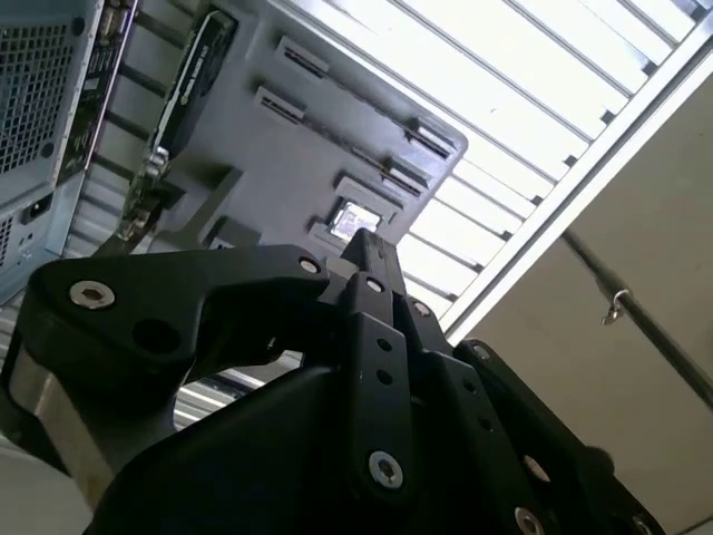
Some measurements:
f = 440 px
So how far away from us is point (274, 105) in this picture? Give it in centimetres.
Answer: The depth is 31.0 cm.
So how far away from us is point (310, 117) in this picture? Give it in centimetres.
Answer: The depth is 33.3 cm.
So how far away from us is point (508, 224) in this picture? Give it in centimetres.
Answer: The depth is 38.9 cm.
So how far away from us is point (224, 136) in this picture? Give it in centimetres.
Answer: The depth is 34.1 cm.
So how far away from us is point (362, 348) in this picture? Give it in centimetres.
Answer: The depth is 8.7 cm.
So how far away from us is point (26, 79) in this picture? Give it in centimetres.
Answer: The depth is 22.9 cm.
